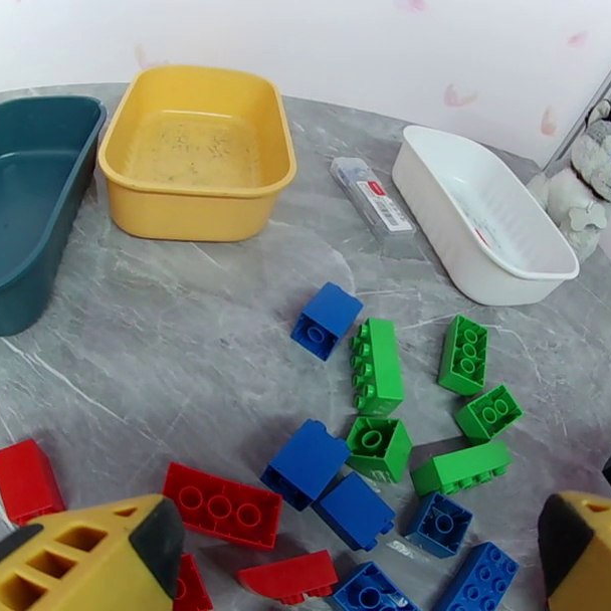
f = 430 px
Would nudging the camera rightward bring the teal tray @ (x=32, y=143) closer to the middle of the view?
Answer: No
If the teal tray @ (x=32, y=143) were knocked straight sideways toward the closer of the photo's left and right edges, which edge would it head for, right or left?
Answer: Left
